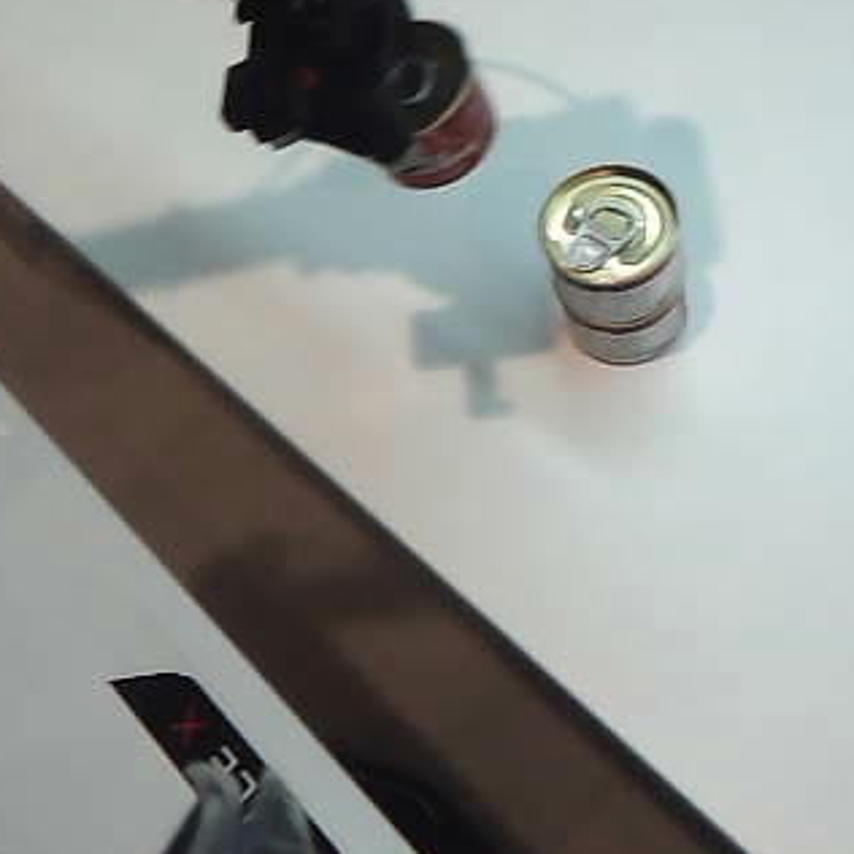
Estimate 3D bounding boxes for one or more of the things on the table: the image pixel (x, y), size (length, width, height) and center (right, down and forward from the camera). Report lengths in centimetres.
silver tin can: [612, 233], [5.3, 5.0, 7.5], [7.8, -6.1, 50.6] cm

